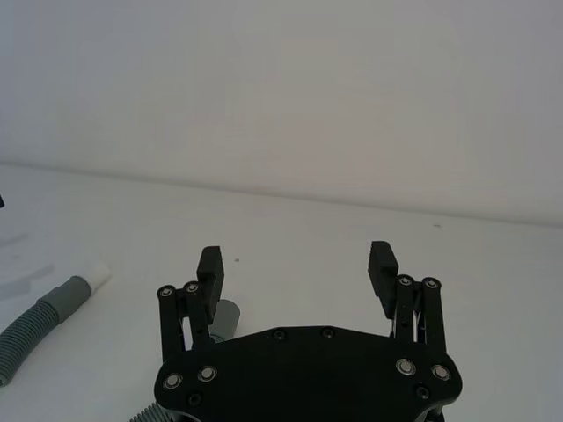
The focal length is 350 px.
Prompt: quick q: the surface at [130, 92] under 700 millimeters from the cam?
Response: yes

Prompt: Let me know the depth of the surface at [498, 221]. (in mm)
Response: 427 millimeters

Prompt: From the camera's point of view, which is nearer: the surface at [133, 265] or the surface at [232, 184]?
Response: the surface at [133, 265]

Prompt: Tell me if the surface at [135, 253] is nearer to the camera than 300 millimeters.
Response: no

